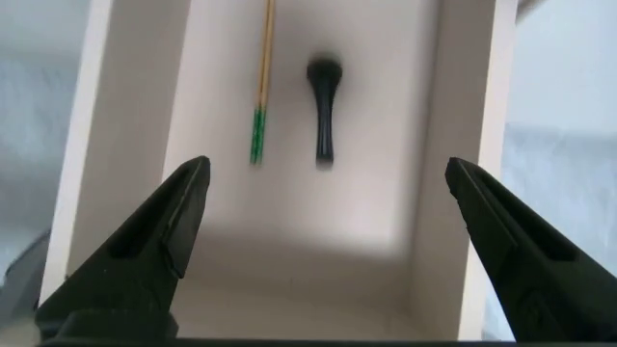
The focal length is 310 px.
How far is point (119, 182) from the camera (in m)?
0.323
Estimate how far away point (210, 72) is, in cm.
41.2
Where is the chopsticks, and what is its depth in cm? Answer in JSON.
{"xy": [262, 82], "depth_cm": 41.2}
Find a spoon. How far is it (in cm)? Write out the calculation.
Position in the image: (323, 111)
Edges: (316, 154), (325, 58)
Apparent size = √((325 - 316)² + (154 - 58)²) = 96 px
Actual size ≈ 12.4 cm
Distance from the camera = focal length × actual size / apparent size = 310 × 12.4 / 96 = 40.0 cm
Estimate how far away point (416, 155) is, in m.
0.410
